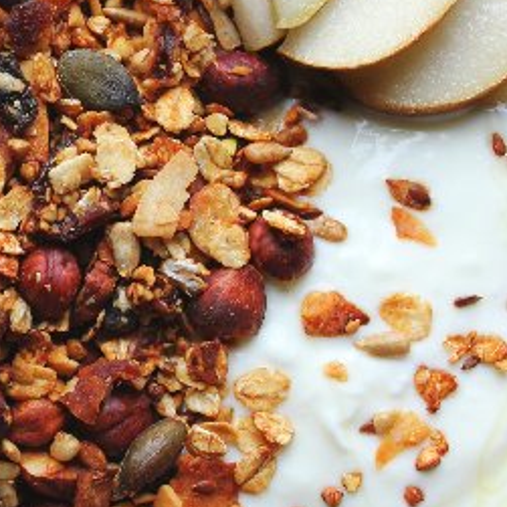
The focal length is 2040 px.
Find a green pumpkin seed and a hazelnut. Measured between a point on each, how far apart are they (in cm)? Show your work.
Green pumpkin seed: at (97, 79), depth ≈ 40.0 cm
Hazelnut: at (241, 81), depth ≈ 40.4 cm
Gap in the image plane ≈ 2.9 cm
Depth gap = 40.4 - 40.0 = 0.4 cm
Total distance = √(gap in the image plane² + depth gap²) = √(2.9² + 0.4²) = 2.9 cm
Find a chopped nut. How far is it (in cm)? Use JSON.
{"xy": [330, 316], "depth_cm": 40.5}
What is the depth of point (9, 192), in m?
0.399
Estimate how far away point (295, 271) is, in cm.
40.3
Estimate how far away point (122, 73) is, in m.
0.401
